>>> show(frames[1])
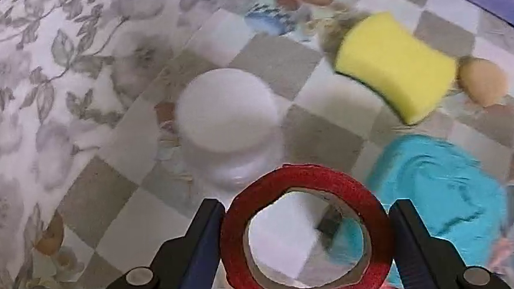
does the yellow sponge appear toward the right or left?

Right

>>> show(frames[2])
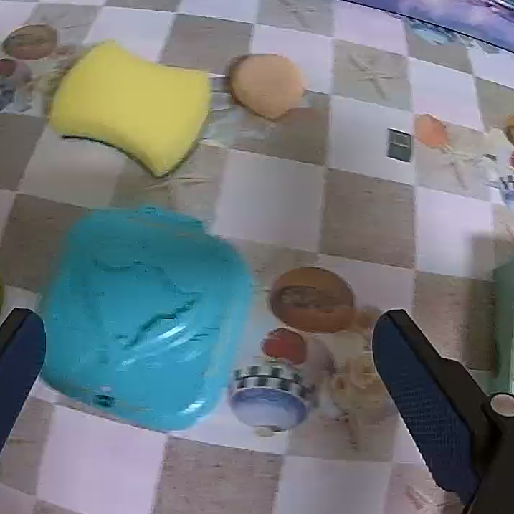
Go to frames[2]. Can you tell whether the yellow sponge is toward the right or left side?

Left

